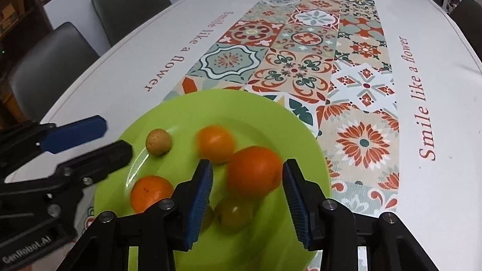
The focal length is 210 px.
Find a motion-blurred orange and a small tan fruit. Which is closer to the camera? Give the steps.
Motion-blurred orange: at (254, 175), depth: about 14.3 cm
Small tan fruit: at (158, 141), depth: about 19.2 cm
Compare the depths: 14.3 < 19.2
Closer: motion-blurred orange
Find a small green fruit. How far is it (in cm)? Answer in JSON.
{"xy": [234, 212], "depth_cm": 13.4}
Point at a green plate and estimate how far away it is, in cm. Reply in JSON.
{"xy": [244, 265], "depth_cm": 12.1}
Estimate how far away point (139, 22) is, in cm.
84.6
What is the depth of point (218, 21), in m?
0.42
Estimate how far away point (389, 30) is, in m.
0.34
